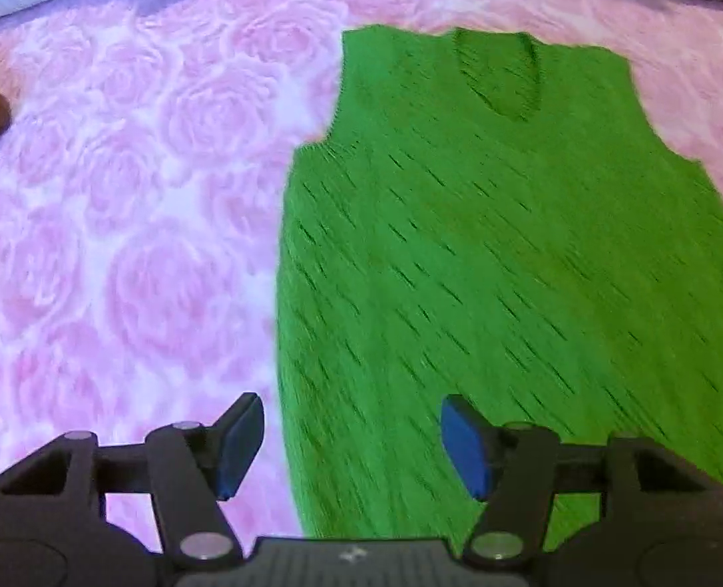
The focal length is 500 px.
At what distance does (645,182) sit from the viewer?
40.5cm

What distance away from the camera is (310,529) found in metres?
0.31

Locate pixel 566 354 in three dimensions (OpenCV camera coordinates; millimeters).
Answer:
(150, 44, 340)

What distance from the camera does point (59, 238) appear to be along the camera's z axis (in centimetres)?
41.9

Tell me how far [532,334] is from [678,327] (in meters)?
0.13

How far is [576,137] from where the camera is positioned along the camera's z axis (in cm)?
43.0

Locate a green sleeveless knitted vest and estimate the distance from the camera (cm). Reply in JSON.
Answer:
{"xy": [514, 261], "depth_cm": 37.7}

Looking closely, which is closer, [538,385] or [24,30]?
[538,385]

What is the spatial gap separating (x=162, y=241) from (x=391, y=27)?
0.33 m

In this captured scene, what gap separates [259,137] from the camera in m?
0.46

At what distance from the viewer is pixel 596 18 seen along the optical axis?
1.751ft

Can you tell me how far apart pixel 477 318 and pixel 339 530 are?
0.18 meters

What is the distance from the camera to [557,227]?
0.39 metres

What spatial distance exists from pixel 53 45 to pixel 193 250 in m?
0.44

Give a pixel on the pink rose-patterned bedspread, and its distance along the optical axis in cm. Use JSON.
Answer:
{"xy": [101, 195], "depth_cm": 43.7}

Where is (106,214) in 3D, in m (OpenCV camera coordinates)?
(-0.243, -0.075, 0.427)

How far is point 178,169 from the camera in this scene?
17.50 inches
